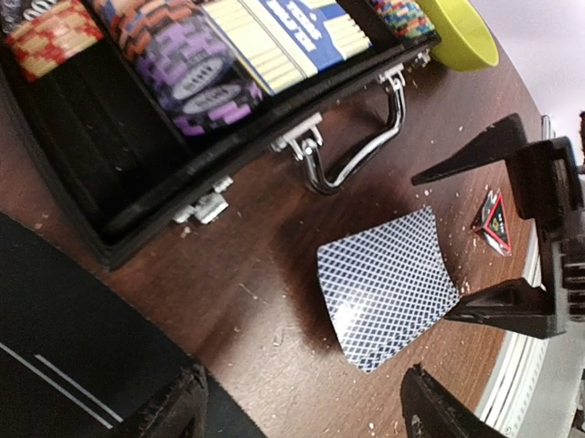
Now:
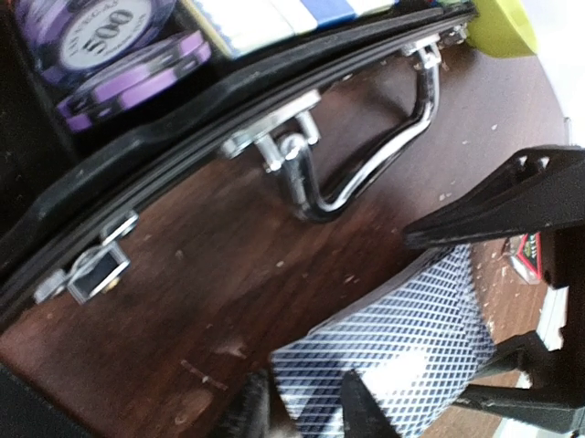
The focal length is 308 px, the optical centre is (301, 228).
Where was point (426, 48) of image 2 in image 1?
[393, 76]
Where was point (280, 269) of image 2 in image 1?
[301, 226]
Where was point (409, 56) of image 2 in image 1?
[381, 83]
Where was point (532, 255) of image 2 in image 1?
[501, 231]
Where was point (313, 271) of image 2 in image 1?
[323, 228]
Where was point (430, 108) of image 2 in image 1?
[399, 118]
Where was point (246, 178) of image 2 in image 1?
[277, 168]
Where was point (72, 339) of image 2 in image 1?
[167, 270]
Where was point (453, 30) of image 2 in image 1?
[417, 57]
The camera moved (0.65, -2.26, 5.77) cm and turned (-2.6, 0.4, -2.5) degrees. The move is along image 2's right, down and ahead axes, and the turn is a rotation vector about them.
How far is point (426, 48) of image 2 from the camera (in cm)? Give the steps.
Match in image 1: (393, 76)
Lens distortion: too large to triangulate
Estimated depth ≈ 12.2 cm
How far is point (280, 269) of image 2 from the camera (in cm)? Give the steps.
Match in image 1: (301, 226)
Lens distortion: small
Corrected for the turn = (301, 226) rotated by (2.6, -0.4, 2.5) degrees = (299, 212)
Parallax in y = 212 − 269 = -57 px
Pixels from centre = 212 − 228 = -16 px
Depth = (focal length × move down − pixels from centre × move ahead) ÷ parallax = (308 × (-2.26) − (-16) × 5.77) ÷ (-57) = (-696.08 − (-92.32)) ÷ (-57) = -603.76 ÷ (-57) = 10.6 cm
